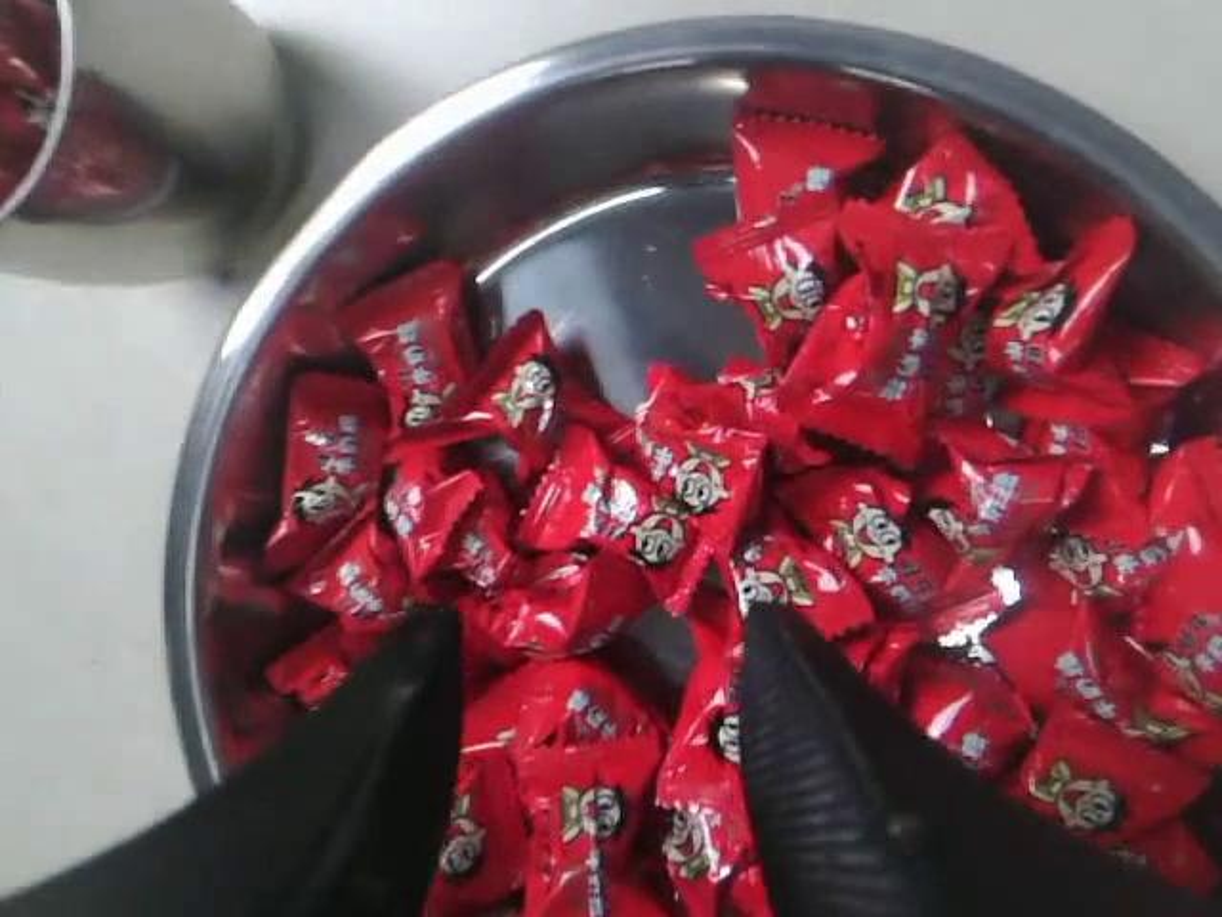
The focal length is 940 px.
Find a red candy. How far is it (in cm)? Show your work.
Location: (337, 411)
Endpoints: (316, 550), (344, 376)
Apparent size = sqrt((344 - 316)^2 + (550 - 376)^2) = 176 px
Real size ≈ 4.1 cm
Depth = focal length * real size / apparent size = 940 * 4.1 / 176 = 21.9 cm
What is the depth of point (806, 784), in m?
0.090
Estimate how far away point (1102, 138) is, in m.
0.156
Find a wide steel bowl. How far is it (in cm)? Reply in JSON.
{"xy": [569, 172], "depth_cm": 20.2}
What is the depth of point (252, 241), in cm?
22.9
